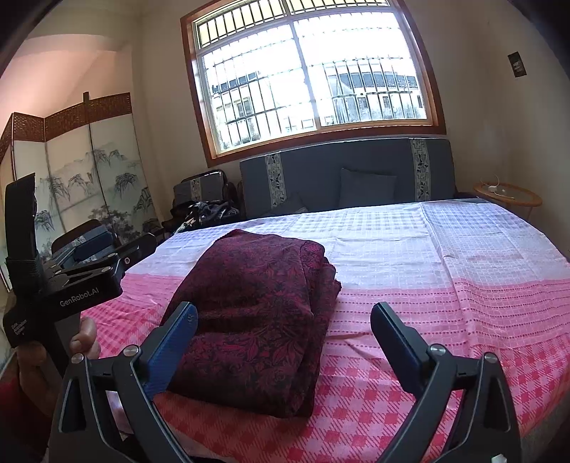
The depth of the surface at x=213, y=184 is 1.65 metres.
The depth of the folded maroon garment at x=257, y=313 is 0.21 metres.
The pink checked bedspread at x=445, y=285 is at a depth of 0.27 metres.
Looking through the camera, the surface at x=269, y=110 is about 1.62 metres away.
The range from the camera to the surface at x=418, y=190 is 1.15 metres.
